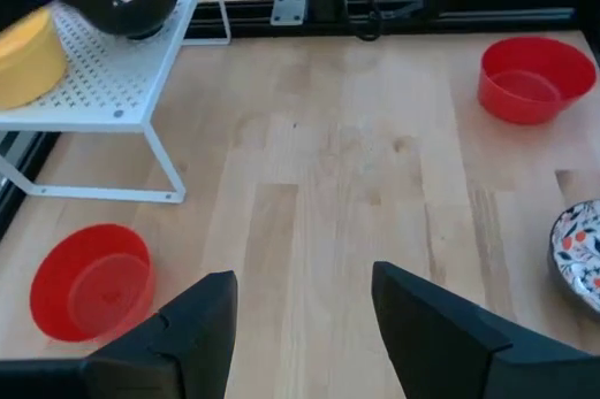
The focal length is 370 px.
The gripper is, relative to the yellow mini bowl located at (4, 70) in this image, on the right.
The vertical direction in the image that takes the gripper toward the yellow mini bowl located at (4, 70) is up.
Horizontal direction the patterned bowl located at (592, 228) must be moved in the image to align with the gripper: left.
For the patterned bowl located at (592, 228) versus the yellow mini bowl located at (4, 70) in the camera frame, the vertical direction is down.
